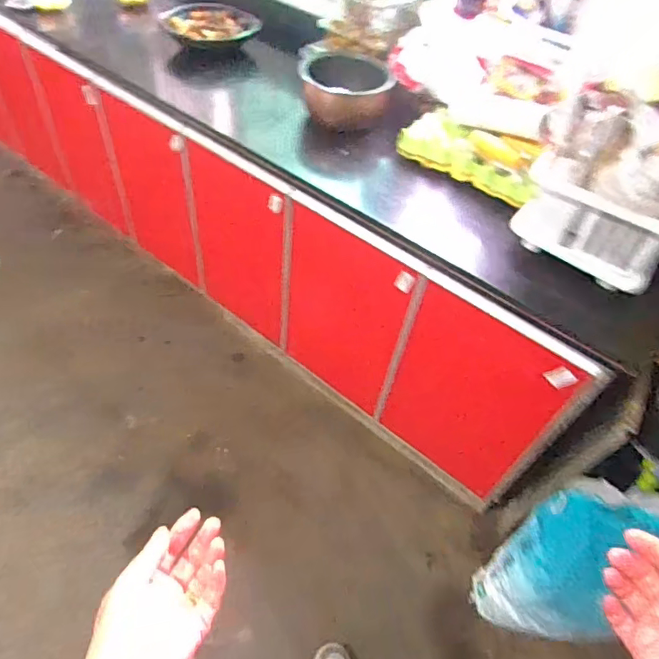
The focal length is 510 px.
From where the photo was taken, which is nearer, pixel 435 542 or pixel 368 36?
pixel 368 36

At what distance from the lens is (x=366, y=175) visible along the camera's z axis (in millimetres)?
1266

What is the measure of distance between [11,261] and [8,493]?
0.956 metres

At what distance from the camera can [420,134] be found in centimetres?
102.4

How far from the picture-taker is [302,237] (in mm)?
1482

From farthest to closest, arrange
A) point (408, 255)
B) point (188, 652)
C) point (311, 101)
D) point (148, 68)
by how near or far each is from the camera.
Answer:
point (148, 68) > point (311, 101) > point (408, 255) > point (188, 652)

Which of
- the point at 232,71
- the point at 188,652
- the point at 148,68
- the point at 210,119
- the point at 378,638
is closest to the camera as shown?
the point at 188,652

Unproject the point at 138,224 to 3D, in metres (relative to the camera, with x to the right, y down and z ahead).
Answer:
(-0.640, -0.354, 1.681)

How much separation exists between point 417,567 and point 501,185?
956mm

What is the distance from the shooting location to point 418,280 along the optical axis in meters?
0.995

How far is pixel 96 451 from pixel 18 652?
1.541 feet

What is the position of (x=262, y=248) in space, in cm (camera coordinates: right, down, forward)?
(-21.4, -25.9, 160.2)

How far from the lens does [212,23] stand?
4.332 feet

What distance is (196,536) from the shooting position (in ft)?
1.454

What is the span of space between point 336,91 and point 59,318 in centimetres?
127.6

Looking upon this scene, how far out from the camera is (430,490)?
4.585 feet

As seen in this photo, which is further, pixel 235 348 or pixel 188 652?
pixel 235 348

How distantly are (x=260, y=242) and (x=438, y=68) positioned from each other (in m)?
0.742

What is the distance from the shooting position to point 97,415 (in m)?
1.513

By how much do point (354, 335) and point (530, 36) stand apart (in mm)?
885

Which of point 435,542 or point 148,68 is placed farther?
point 148,68

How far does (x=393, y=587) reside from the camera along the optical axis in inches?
51.64

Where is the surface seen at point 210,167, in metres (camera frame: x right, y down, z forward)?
(-0.340, -0.466, 1.428)
